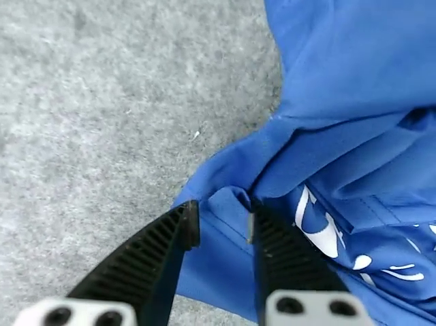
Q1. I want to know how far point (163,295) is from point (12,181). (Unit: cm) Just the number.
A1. 11.5

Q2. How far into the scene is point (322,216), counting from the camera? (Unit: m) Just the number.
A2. 0.151

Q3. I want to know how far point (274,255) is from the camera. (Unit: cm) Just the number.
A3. 9.6

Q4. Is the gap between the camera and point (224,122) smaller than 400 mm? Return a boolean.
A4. true

